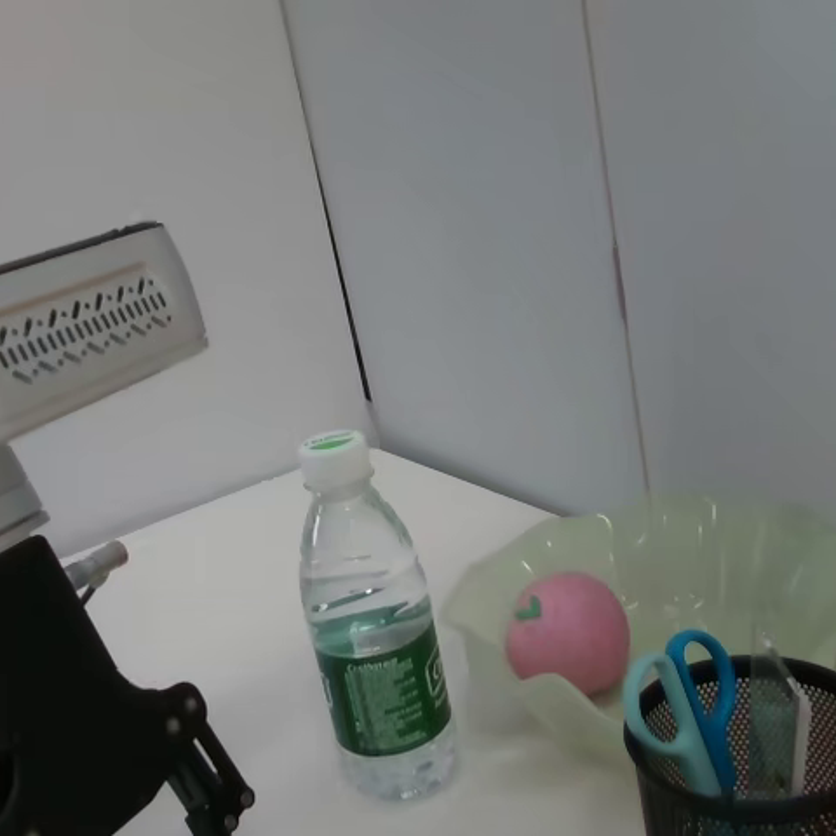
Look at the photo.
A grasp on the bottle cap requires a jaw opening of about 3.1cm.
